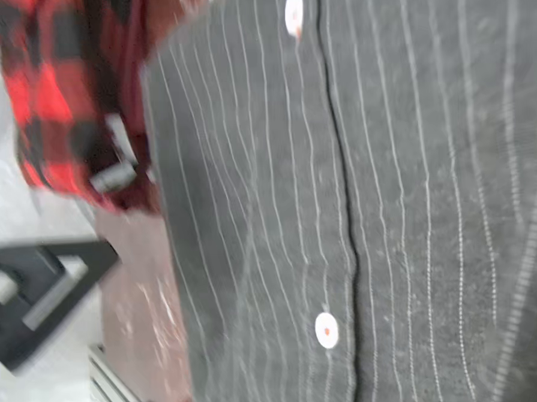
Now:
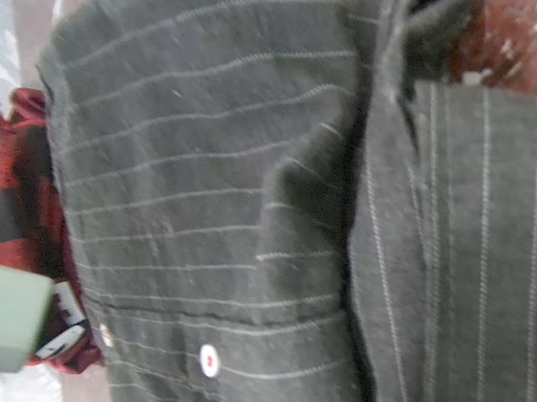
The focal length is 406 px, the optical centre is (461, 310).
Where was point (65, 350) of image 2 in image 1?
[118, 191]
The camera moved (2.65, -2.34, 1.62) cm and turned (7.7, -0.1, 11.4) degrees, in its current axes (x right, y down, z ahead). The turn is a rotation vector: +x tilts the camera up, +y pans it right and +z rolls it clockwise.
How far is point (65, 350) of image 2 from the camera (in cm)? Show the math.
In image 1: (118, 191)
Lens distortion: small, but non-square pixels can throw off triangulation
Depth ≈ 34.9 cm
